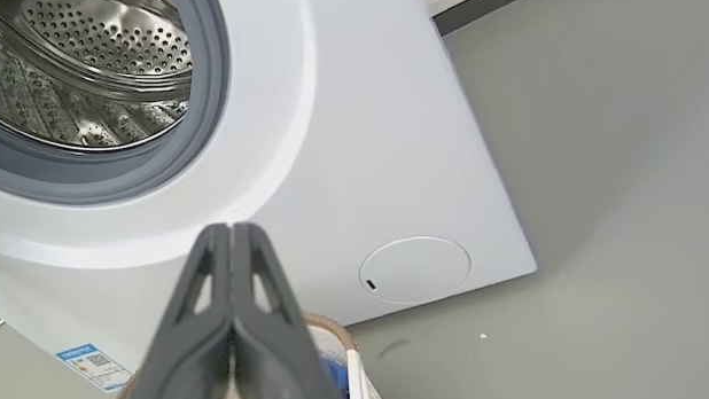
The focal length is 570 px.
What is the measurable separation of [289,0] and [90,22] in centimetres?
51.9

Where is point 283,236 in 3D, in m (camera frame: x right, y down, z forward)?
(-0.074, 0.039, 0.588)

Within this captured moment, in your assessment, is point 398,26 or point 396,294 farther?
point 396,294

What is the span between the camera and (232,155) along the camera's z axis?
0.53 meters

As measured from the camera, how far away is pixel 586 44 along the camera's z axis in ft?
3.05

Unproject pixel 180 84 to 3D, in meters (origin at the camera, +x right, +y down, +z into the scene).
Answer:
(-0.274, -0.184, 0.871)

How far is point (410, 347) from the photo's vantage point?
0.70 m

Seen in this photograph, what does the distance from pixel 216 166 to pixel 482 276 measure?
0.32m

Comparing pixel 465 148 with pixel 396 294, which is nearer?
pixel 465 148

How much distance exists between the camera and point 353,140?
0.52m

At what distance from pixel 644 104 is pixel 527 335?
0.35 meters

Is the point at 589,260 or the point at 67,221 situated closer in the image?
the point at 67,221

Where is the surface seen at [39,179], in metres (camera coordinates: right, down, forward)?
(-0.332, -0.022, 0.549)

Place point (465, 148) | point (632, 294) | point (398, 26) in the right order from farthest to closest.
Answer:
point (632, 294)
point (465, 148)
point (398, 26)

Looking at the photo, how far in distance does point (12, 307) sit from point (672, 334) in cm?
72.0

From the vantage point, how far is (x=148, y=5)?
801mm

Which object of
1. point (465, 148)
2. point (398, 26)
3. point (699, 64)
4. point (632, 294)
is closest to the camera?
point (398, 26)

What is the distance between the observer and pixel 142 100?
2.857 ft

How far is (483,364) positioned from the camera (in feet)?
2.12

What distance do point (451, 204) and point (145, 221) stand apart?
0.31 metres

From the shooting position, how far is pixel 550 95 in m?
0.89

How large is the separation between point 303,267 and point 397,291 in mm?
114

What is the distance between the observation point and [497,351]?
651 mm
